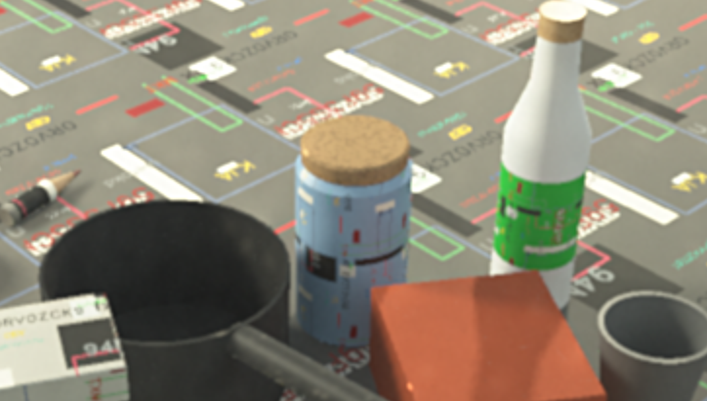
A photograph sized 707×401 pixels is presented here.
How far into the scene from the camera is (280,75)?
1.40 meters

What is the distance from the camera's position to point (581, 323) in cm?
107.9

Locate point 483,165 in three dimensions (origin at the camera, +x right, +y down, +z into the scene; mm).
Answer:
(111, -30, 1264)

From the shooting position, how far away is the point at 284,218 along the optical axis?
1188 mm

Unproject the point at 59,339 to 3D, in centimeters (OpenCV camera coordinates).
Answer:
(-15.4, 7.3, 74.8)

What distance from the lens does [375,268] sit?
1007 millimetres

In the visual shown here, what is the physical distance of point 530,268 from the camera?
41.89 inches

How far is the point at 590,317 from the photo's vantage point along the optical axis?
108.5 cm

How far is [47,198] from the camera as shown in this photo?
118.7cm

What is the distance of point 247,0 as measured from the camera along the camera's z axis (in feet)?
5.03

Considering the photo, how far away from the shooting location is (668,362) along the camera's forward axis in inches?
36.14
